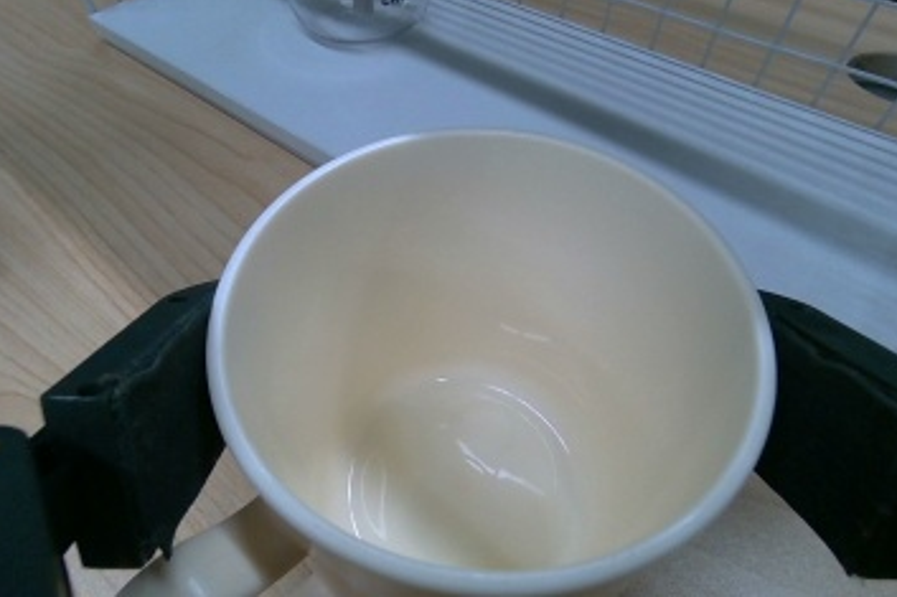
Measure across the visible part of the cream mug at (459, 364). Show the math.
True size ≈ 7.9 cm
Edge pixels: (207, 364), (773, 364)
Apparent size = 773 - 207 = 566 px
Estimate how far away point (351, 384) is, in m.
0.128
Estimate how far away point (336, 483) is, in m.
0.124
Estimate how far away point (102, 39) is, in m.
0.316
